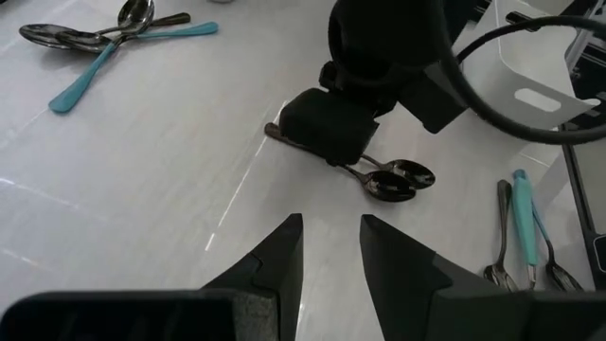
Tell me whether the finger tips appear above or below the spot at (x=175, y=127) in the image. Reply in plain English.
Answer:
The finger tips appear below the spot at (x=175, y=127) in the image.
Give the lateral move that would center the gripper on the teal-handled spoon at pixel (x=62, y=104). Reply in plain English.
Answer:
Lining my fingers up with the teal-handled spoon at pixel (x=62, y=104) takes a sideways move of 23.9cm left.
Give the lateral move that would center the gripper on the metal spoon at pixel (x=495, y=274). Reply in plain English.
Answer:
Lining my fingers up with the metal spoon at pixel (x=495, y=274) takes a sideways move of 17.9cm right.
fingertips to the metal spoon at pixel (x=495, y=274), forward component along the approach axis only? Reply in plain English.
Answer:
In the pointing direction, the distance still to close between the jaws and the metal spoon at pixel (x=495, y=274) is 15.5cm.
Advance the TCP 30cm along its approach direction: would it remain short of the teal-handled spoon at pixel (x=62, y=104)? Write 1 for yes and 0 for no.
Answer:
0
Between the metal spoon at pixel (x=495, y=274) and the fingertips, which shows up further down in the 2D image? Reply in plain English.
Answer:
In the 2D image, the metal spoon at pixel (x=495, y=274) appears further down.
